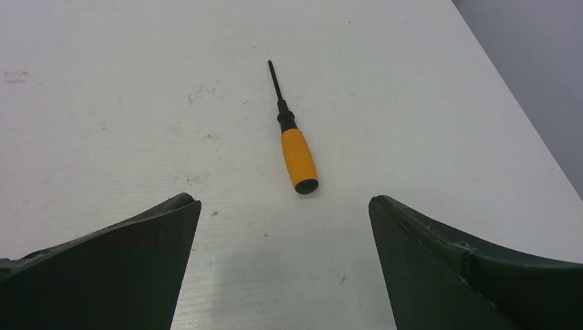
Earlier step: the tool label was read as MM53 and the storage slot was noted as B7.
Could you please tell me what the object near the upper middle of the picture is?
It is a screwdriver.
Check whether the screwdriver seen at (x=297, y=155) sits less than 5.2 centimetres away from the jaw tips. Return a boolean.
False
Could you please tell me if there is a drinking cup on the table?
No, there is no drinking cup on the table.
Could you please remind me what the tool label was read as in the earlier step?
The tool label was read as MM53.
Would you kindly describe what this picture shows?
The picture shows a screwdriver with an orange and black handle lying on a pale, slightly marked surface, with two dark gripper fingers reaching in from the lower left and right.
